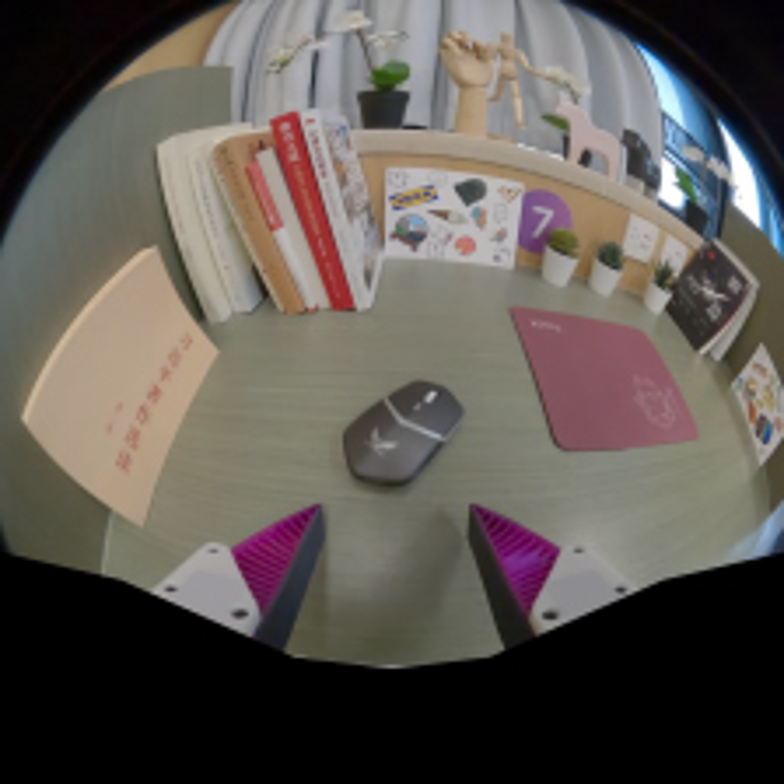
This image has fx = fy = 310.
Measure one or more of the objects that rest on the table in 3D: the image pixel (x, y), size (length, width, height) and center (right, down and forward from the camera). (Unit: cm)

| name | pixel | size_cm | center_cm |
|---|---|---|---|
| black computer mouse | [393, 439] | [9.4, 5.9, 2.8] | [0.9, 3.4, 23.3] |

